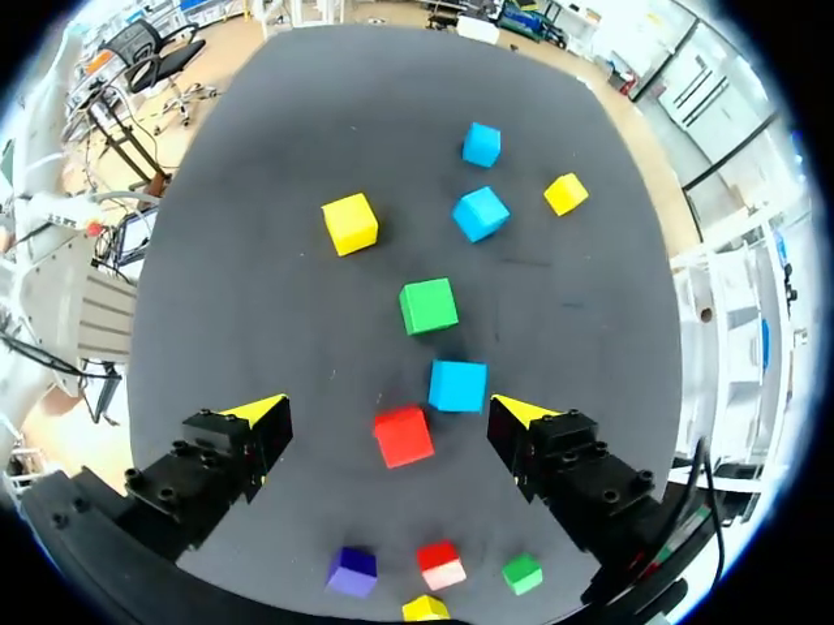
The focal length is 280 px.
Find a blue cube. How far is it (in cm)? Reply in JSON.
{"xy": [459, 383], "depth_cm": 16.0}
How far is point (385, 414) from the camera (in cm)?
17.6
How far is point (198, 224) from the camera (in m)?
0.196
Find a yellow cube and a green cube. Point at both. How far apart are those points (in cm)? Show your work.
Yellow cube: pixel (352, 224), depth ≈ 17.7 cm
Green cube: pixel (426, 302), depth ≈ 16.9 cm
Difference across the image ≈ 7.1 cm
Depth difference = 17.7 - 16.9 = 0.8 cm
Total distance = √(difference across the image² + depth difference²) = √(7.1² + 0.8²) = 7.1 cm
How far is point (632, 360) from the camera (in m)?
0.207
